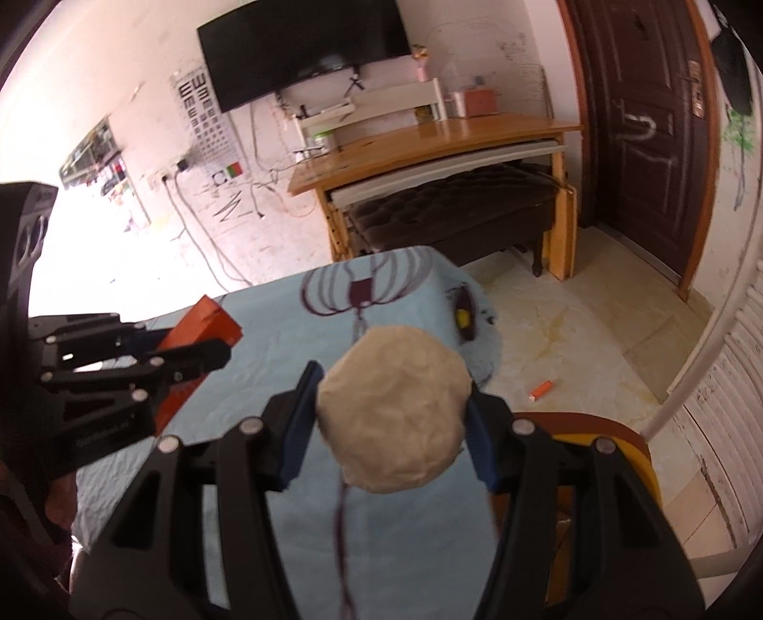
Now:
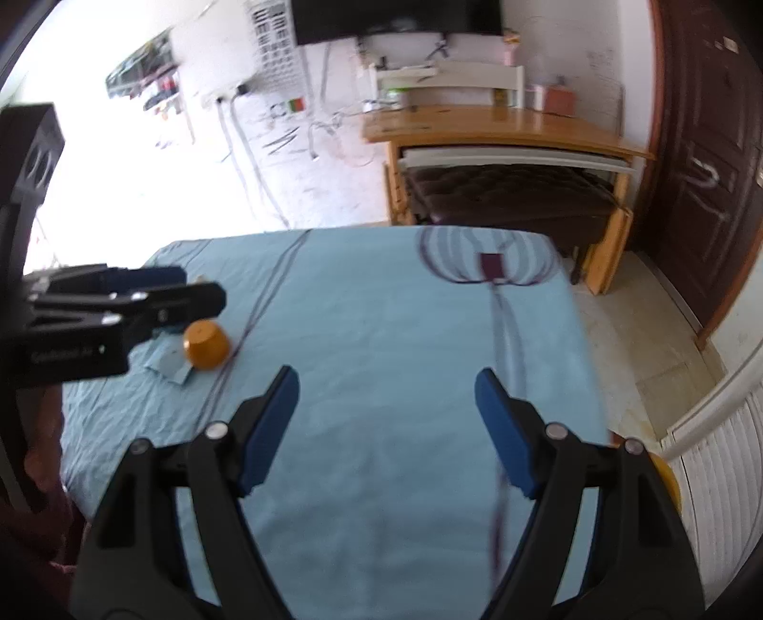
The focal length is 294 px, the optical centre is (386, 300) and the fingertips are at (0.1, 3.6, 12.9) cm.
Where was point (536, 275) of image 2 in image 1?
[403, 289]
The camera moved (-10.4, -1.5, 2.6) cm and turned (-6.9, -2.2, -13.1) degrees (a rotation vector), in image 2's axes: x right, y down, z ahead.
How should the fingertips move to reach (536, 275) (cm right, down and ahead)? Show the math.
Match in image 1: (403, 289)
Lens distortion: too large to triangulate
Depth by eye: about 24.0 cm
Right of the camera: about 13.5 cm
Down from the camera: about -2.3 cm
From the fingertips = (right, down, depth) - fingertips = (13.5, -2.3, 24.0) - (0.1, 3.6, 12.9) = (13.4, -5.9, 11.1) cm
Would closing now pinch that exact spot? no
